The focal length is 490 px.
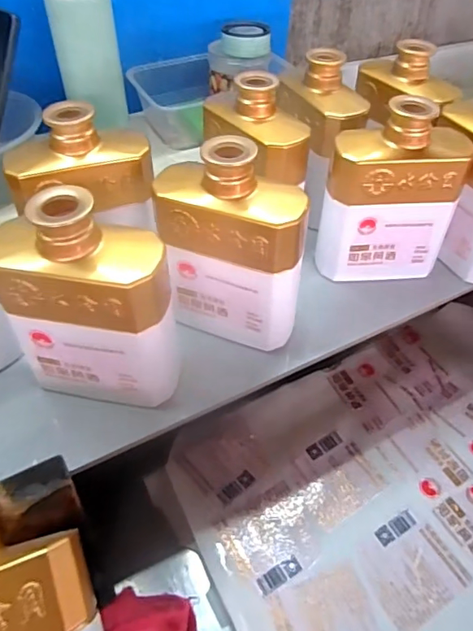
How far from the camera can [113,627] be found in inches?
14.04

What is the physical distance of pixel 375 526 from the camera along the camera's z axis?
445 millimetres

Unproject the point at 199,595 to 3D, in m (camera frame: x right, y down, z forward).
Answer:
(-0.029, 0.212, 0.413)

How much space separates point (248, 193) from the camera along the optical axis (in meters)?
0.330

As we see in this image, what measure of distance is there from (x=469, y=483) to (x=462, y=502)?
0.067ft

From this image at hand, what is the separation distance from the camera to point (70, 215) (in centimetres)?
27.3

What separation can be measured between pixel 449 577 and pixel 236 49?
592 millimetres

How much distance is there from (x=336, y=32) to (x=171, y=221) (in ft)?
1.904

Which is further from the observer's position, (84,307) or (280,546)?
(280,546)

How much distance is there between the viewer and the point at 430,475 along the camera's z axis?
0.474m

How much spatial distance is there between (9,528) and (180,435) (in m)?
0.197

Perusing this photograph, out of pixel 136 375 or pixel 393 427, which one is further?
pixel 393 427

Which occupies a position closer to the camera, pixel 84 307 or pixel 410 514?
pixel 84 307

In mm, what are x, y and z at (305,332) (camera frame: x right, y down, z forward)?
(77, 16, 555)

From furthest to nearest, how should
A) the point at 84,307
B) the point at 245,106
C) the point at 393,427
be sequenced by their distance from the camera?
the point at 393,427 → the point at 245,106 → the point at 84,307

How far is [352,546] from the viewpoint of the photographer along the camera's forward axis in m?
0.436

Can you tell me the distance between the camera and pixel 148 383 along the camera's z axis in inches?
14.17

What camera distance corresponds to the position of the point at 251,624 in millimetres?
398

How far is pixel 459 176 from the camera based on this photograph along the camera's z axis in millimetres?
382

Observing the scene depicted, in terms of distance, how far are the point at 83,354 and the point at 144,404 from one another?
60mm

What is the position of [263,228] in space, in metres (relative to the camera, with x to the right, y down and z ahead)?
(0.018, -0.059, 0.320)

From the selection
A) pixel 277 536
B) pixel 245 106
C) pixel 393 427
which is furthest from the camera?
pixel 393 427

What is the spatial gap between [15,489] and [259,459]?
0.752 ft
